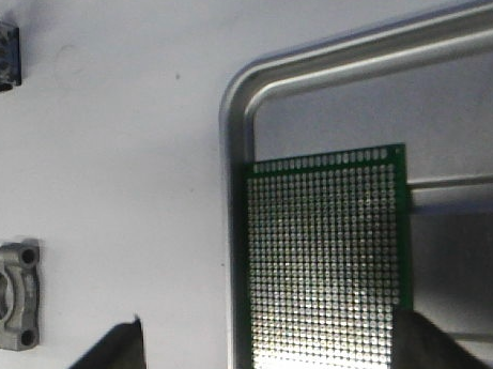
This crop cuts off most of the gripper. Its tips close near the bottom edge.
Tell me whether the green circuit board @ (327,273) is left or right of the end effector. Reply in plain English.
Compared with the jaws, the green circuit board @ (327,273) is off to the right.

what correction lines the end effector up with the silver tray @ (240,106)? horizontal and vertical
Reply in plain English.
The planar move that aligns the end effector with the silver tray @ (240,106) is 10 mm to the left and 40 mm up.

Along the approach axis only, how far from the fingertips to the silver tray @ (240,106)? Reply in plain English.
The remaining forward travel before the fingers are even with the silver tray @ (240,106) is 95 mm.

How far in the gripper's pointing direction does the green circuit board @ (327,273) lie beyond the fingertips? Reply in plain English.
The forward offset of the green circuit board @ (327,273) from the gripper's fingertips along the gripper's axis is 57 mm.

